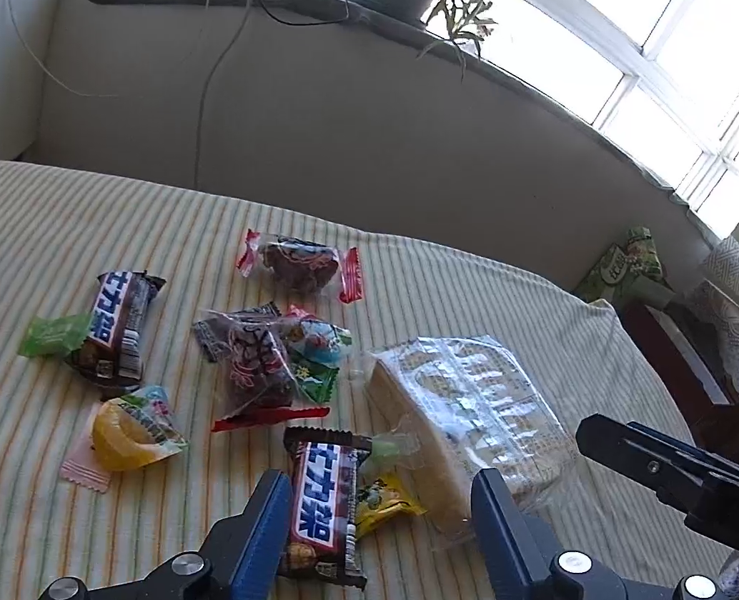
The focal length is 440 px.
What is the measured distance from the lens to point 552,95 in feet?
4.760

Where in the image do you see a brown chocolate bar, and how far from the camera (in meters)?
(322, 507), 0.157 meters

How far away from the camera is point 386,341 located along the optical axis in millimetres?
288

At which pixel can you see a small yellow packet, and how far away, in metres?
[388, 499], 0.183 metres

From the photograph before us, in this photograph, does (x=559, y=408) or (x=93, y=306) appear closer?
(x=93, y=306)

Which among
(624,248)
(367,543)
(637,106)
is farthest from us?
(637,106)

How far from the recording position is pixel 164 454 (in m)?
0.153

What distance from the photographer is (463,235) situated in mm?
840

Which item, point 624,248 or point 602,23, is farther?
point 602,23

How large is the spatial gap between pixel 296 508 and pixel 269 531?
2.97 inches

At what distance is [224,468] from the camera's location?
0.579ft

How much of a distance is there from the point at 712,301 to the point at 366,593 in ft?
4.421

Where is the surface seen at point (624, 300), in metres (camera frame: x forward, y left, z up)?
(0.886, -0.579, 0.017)

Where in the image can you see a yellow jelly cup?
(134, 438)

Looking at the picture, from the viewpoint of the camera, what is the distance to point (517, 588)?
0.215 feet

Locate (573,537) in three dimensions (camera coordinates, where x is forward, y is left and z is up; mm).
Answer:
(212, -122, -137)

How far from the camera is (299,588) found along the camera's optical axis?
14.5 cm

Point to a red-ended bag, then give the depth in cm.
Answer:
[295,259], 27.2 cm

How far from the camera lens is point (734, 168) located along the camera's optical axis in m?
1.553

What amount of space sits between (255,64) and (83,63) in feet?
0.905

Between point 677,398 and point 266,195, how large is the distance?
0.891 m
